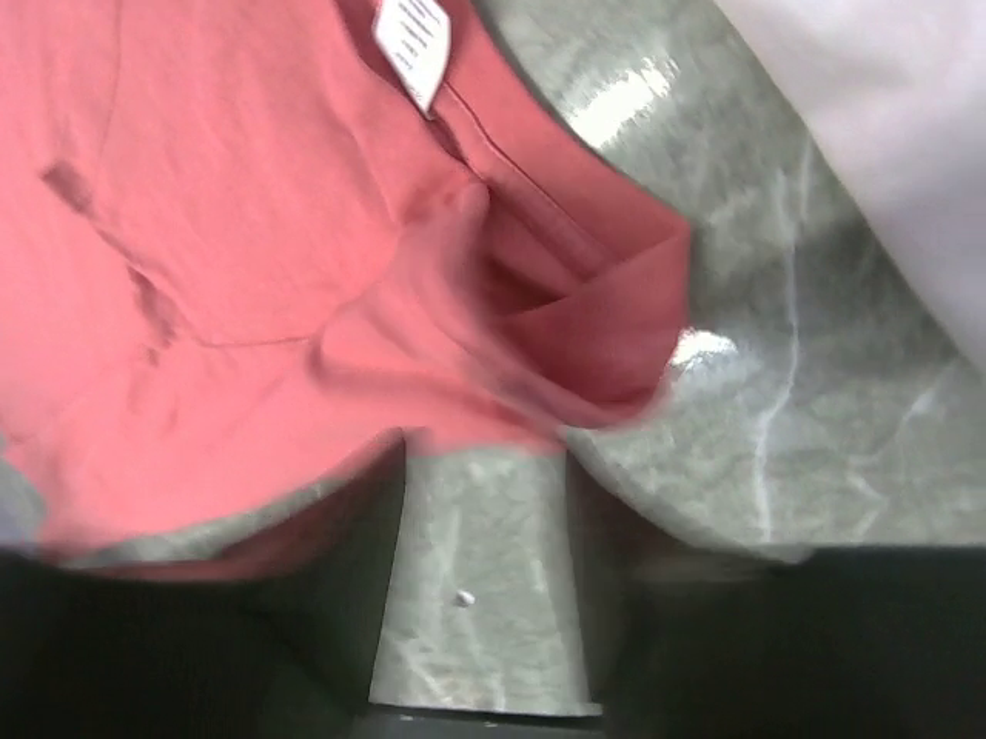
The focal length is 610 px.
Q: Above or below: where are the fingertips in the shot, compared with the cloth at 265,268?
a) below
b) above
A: a)
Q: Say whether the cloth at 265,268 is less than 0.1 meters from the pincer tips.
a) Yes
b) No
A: b)
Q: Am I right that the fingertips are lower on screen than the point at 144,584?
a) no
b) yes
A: a)
